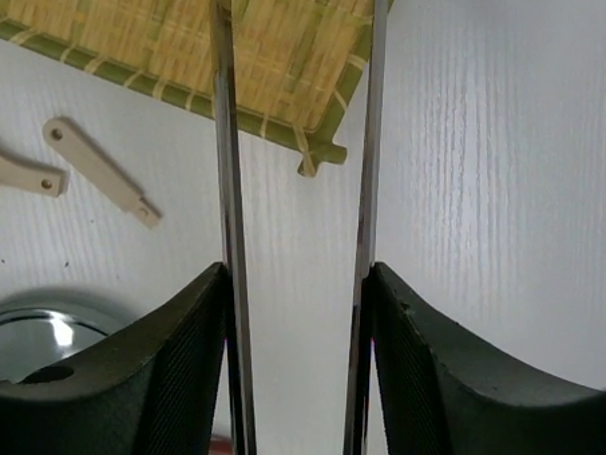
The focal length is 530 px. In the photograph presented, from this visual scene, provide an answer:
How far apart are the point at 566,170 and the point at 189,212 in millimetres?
190

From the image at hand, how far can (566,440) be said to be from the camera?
0.043 meters

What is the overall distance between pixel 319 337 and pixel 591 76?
18.9 centimetres

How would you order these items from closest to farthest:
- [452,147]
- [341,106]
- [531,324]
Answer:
[341,106] < [452,147] < [531,324]

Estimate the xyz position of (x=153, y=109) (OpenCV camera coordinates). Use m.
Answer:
(-0.074, -0.058, 0.256)

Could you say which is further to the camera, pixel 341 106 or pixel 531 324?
pixel 531 324

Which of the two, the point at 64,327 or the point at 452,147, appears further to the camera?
the point at 64,327

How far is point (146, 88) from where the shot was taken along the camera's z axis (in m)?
0.242

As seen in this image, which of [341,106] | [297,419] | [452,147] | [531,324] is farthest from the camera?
[297,419]

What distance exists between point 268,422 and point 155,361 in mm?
247

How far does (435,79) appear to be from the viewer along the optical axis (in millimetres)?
243

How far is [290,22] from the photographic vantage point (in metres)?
0.231

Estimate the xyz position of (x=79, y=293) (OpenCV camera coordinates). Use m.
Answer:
(-0.122, 0.036, 0.290)

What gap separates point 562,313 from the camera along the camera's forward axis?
27.6 centimetres

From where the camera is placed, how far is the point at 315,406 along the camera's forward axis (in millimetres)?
303

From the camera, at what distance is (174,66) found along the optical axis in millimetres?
241

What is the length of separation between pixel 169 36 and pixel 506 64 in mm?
157

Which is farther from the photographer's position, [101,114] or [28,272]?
[28,272]

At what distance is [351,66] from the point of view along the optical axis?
23.0 centimetres

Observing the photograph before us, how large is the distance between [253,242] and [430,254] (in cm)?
9.1

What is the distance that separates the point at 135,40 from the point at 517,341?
0.247 meters

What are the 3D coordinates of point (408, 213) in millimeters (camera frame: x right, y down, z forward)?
(53, -7, 264)

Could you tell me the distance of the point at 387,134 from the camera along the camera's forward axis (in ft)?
0.829
